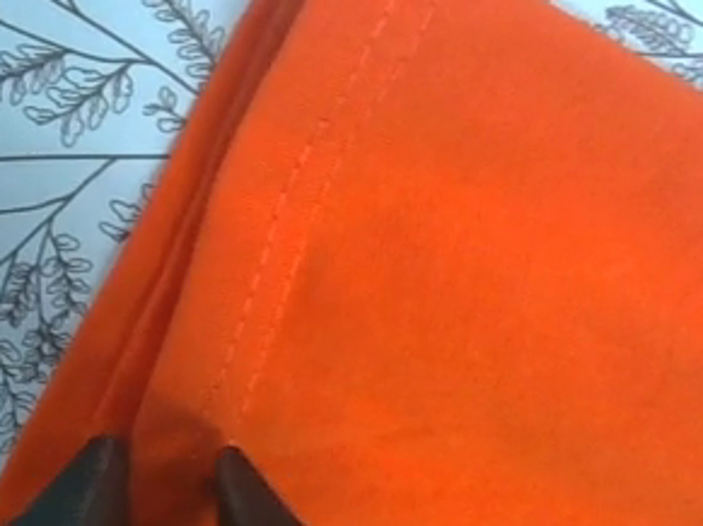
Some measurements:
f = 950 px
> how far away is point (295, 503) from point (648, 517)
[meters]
about 0.063 meters
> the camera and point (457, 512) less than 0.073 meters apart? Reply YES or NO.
NO
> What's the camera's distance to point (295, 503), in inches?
about 5.9 inches
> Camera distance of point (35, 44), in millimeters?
about 130 millimeters
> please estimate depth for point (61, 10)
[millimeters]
about 130 millimeters
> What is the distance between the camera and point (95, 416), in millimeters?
about 141 millimeters
